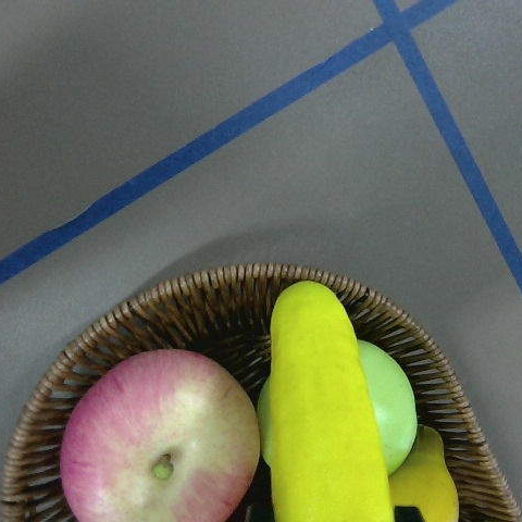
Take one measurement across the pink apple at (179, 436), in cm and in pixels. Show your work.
Physical span ≈ 7.9 cm
Endpoints: (63, 436), (258, 436)
Span in the image = 258 − 63 = 195 px
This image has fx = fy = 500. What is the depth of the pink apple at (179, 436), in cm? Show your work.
Distance = focal length × physical span / span in the image = 500 × 7.9 / 195 = 20.3 cm
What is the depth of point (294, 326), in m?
0.196
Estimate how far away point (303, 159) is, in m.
0.266
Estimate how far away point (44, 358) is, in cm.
26.2
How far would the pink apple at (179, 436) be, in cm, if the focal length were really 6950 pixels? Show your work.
Distance = focal length × physical span / span in the image = 6950 × 7.9 / 195 = 281.6 cm
